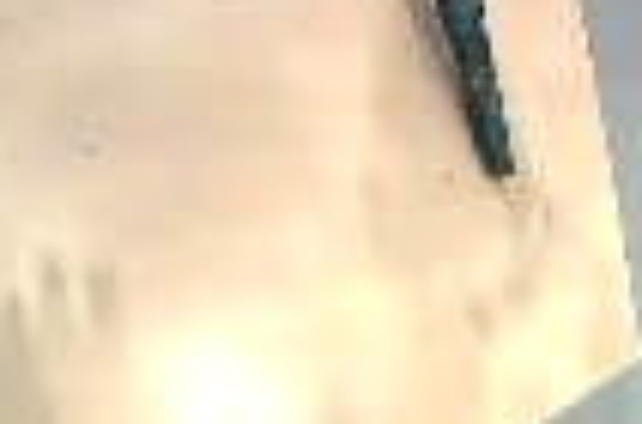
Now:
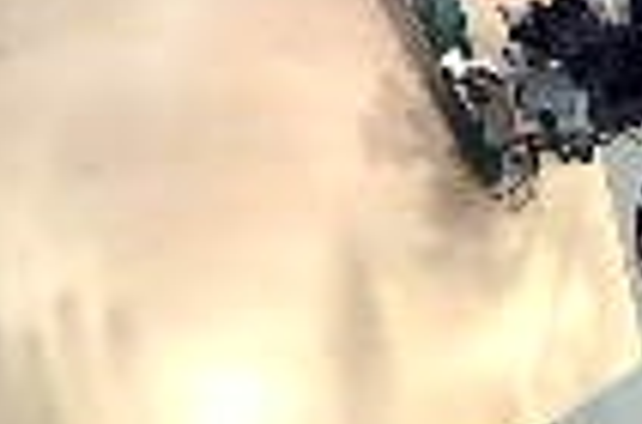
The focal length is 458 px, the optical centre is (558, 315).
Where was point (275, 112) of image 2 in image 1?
[281, 95]
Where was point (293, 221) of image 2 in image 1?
[297, 209]
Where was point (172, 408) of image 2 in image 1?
[169, 402]
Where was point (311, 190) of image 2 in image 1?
[316, 178]
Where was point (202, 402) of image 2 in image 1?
[200, 396]
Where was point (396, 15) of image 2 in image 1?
out of view
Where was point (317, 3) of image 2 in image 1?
out of view
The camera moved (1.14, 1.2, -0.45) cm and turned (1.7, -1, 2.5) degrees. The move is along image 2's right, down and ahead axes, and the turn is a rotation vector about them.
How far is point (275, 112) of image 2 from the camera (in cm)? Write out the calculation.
Same point in image 1: (281, 95)
Lens distortion: too large to triangulate
Depth by eye ~ 31.1 cm
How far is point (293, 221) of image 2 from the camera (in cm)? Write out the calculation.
Same point in image 1: (297, 209)
Lens distortion: too large to triangulate
Depth by eye ~ 32.2 cm
